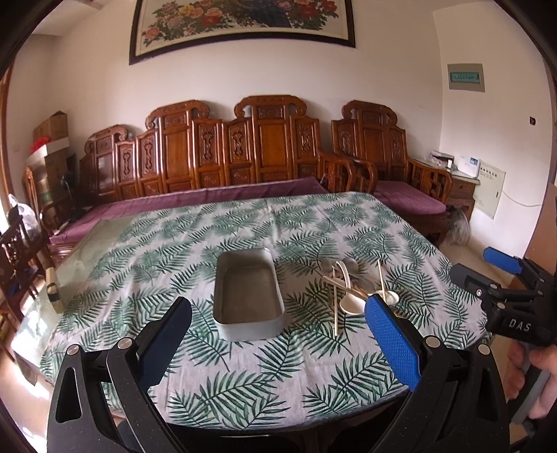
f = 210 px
Which is closer to where the photo was taken from, the rectangular metal tin at 248,293 or the table at 119,243?
A: the rectangular metal tin
B: the table
=> A
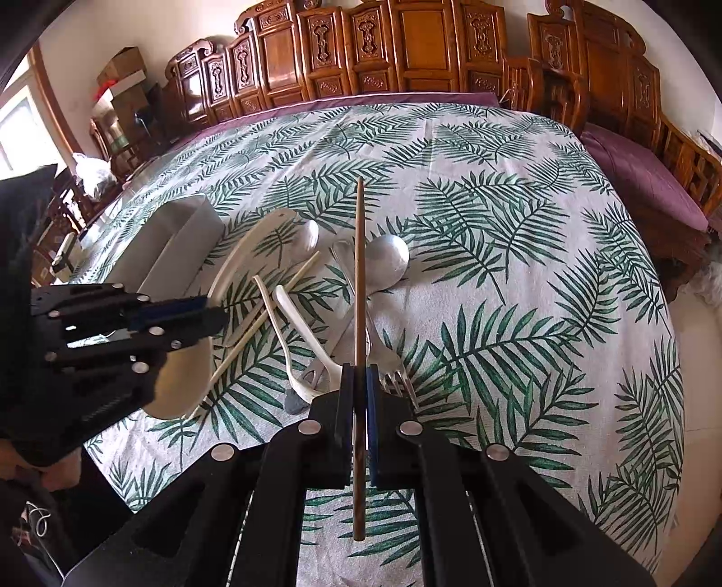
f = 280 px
Which is closer to where the photo was taken from, pixel 501,381 or the brown chopstick at 358,280?
A: the brown chopstick at 358,280
B: pixel 501,381
=> A
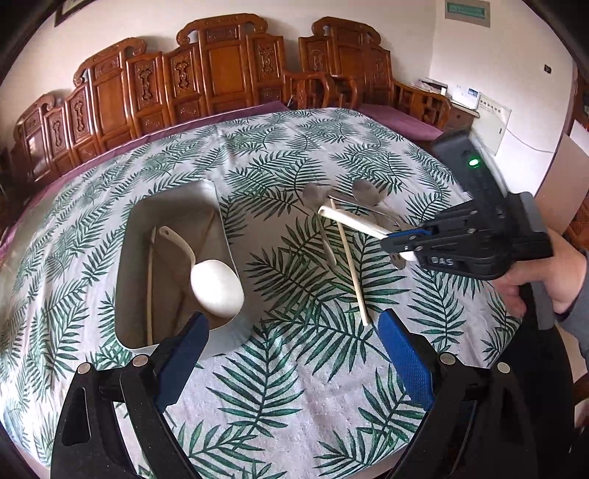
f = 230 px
Which is closer to where the photo was taken from, the gray box at 173,265 or the big white spoon at 215,281?
A: the big white spoon
B: the gray box
=> A
